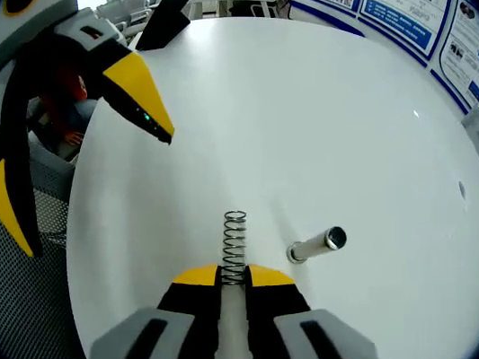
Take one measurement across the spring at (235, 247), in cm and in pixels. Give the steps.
Actual span ~ 1.5 cm
Edges: (223, 247), (245, 248)
Apparent span = sqrt((245 - 223)**2 + (248 - 247)**2) = 22 px
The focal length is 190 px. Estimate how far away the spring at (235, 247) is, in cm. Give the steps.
Distance = focal length * actual span / apparent span = 190 * 1.5 / 22 = 13.0 cm
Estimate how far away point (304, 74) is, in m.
0.247
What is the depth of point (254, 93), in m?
0.213
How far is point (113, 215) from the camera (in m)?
0.135
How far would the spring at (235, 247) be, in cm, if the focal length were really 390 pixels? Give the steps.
Distance = focal length * actual span / apparent span = 390 * 1.5 / 22 = 26.6 cm
